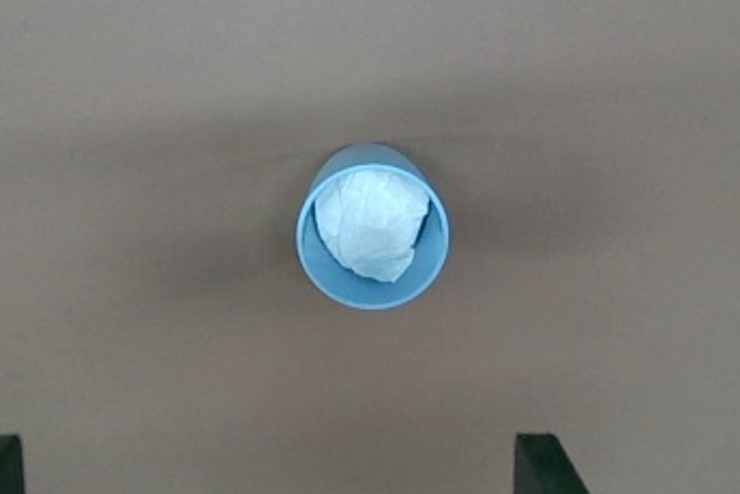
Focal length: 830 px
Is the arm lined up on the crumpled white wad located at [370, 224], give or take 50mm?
yes
